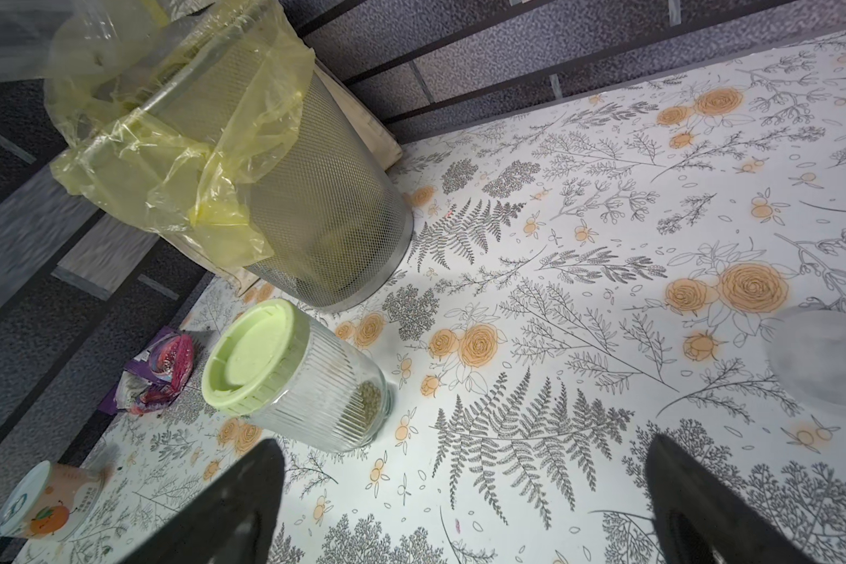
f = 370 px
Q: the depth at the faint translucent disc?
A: 22.2 centimetres
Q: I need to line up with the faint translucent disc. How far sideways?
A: Right: 22.5 centimetres
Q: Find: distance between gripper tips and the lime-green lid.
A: 23.5 centimetres
